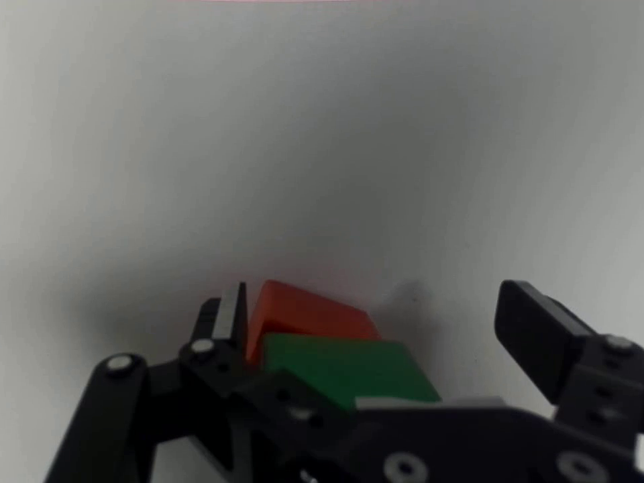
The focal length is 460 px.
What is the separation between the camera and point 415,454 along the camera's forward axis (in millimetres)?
75

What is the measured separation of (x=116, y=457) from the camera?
0.077 meters

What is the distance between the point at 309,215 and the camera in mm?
201

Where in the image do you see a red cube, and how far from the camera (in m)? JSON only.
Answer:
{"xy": [312, 311], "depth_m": 0.190}

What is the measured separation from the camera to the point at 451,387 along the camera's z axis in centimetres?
22.7

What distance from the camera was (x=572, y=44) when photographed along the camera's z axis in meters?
0.197

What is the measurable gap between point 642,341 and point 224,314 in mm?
205

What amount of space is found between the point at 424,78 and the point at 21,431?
24.5cm

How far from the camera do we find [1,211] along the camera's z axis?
18.5cm

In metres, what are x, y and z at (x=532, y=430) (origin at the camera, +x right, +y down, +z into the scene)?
(0.036, 0.032, 0.083)

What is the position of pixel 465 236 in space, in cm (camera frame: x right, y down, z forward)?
(6.3, -0.2, 21.1)

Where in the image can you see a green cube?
(346, 365)

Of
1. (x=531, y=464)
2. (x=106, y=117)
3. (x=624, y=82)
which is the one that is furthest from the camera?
(x=624, y=82)

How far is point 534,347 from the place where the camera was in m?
0.147

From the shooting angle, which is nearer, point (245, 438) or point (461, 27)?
point (245, 438)

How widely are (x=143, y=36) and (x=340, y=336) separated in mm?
141

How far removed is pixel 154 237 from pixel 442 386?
0.152 meters

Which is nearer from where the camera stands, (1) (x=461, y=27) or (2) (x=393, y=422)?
(2) (x=393, y=422)

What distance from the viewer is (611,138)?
8.18 inches
